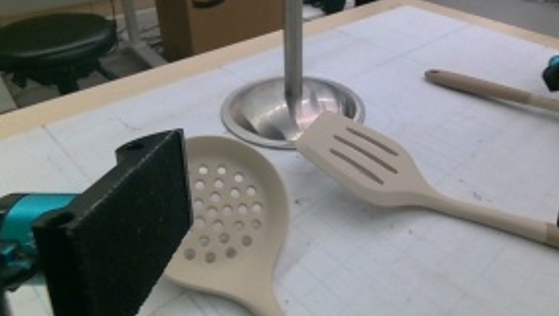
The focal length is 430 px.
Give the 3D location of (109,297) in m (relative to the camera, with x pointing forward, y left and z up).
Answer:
(0.071, 0.026, -0.021)

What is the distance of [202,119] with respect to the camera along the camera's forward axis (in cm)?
44.3

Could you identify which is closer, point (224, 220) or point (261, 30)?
point (224, 220)

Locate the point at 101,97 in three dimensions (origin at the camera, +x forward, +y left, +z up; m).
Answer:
(0.486, 0.190, 0.066)

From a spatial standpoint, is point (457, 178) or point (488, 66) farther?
point (488, 66)

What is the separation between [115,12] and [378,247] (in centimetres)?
231.3

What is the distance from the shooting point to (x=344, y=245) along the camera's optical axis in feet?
0.992

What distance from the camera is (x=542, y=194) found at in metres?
0.334

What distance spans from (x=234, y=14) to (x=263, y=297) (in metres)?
1.761

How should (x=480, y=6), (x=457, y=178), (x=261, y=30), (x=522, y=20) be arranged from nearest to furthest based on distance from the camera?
1. (x=457, y=178)
2. (x=261, y=30)
3. (x=522, y=20)
4. (x=480, y=6)

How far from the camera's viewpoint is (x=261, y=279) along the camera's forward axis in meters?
0.272

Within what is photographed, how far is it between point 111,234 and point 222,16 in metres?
1.878

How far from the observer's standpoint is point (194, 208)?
29.9 centimetres

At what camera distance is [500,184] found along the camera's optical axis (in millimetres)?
346

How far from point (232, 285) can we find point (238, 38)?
1779mm

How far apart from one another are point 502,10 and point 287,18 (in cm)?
285.1

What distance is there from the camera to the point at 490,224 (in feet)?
1.005

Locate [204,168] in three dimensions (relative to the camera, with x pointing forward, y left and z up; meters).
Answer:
(0.312, 0.052, -0.007)

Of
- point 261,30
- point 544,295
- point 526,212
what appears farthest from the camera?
point 261,30

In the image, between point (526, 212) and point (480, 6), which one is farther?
point (480, 6)

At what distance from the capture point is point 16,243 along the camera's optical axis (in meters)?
0.075

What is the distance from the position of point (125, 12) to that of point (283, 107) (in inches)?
71.61

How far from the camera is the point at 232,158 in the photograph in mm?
314
